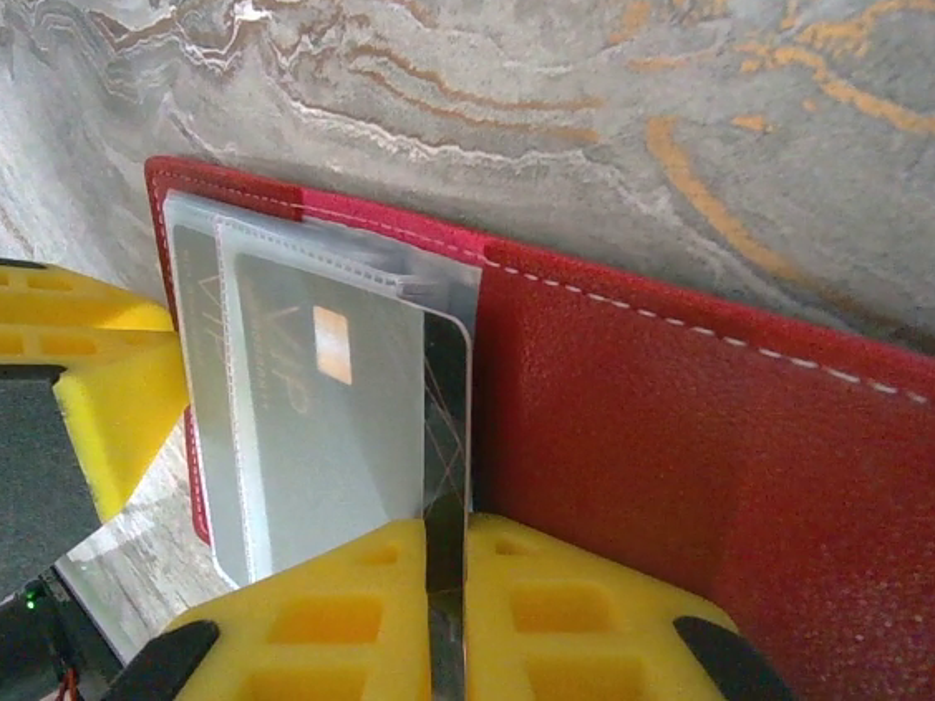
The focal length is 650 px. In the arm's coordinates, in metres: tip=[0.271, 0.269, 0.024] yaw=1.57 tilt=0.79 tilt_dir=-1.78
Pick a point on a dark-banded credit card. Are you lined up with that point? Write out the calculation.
Dark-banded credit card: pixel (446, 405)
Where the gripper would land if lowered vertically: (495, 516)
Offset right in the image ≈ 0.002 m
Offset up in the image ≈ 0.023 m
Image right, in the arm's axes = (cos(yaw), sin(yaw)) = (cos(1.57), sin(1.57)) = (0.001, 1.000)
Image up, in the arm's axes = (-sin(yaw), cos(yaw)) = (-1.000, 0.001)
Move = offset right · image right + offset up · image up = 0.002 · (0.001, 1.000) + 0.023 · (-1.000, 0.001) = (-0.023, 0.002) m
Target = tip + move = (0.271, 0.269) + (-0.023, 0.002) = (0.248, 0.271) m
Distance to move = √((-0.023)² + 0.002²) = 0.023 m
Lined up (within 0.02 m)? 0.023 ≥ 0.02, so no
